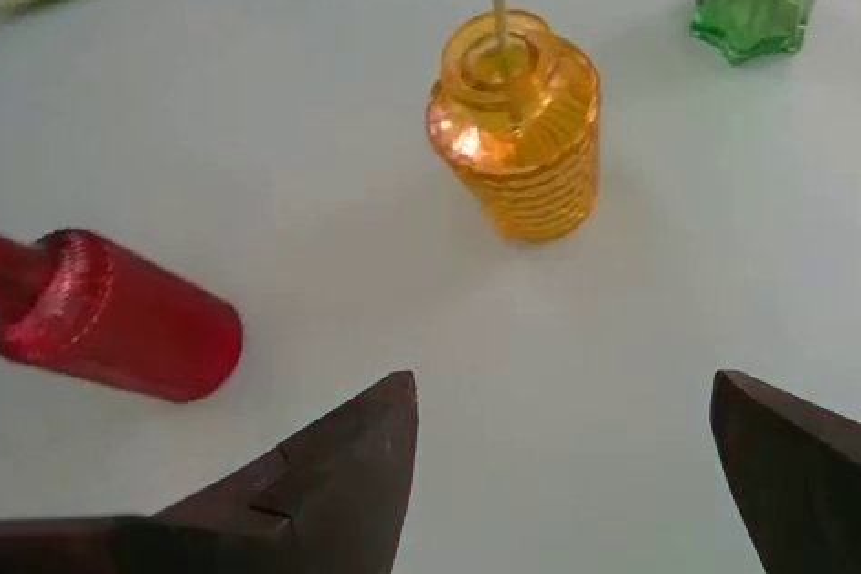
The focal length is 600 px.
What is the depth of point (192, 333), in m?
0.275
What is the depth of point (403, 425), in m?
0.090
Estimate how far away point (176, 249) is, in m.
0.337
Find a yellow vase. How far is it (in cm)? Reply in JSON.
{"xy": [512, 114], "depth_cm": 22.4}
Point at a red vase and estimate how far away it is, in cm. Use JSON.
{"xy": [101, 320], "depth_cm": 22.9}
